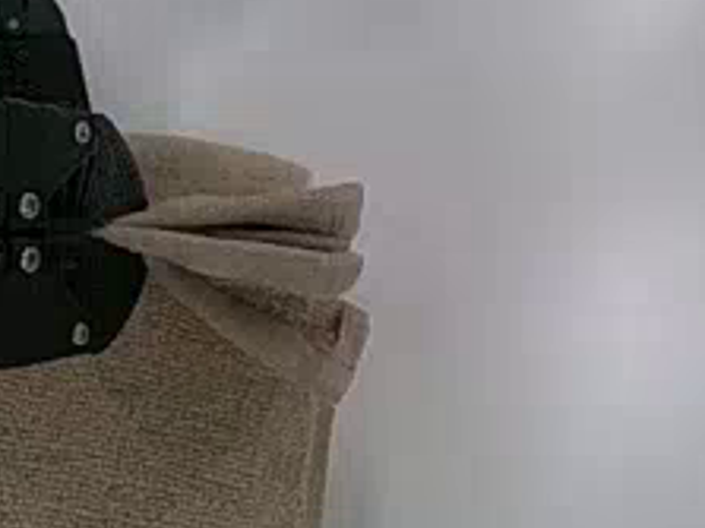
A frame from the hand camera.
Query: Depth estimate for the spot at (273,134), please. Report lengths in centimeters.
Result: 33.1 centimeters
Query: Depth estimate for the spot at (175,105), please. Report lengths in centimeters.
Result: 32.1 centimeters
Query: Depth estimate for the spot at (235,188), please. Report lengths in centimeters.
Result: 28.6 centimeters
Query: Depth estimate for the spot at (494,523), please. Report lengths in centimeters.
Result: 28.1 centimeters
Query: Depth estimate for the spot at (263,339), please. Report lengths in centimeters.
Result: 25.2 centimeters
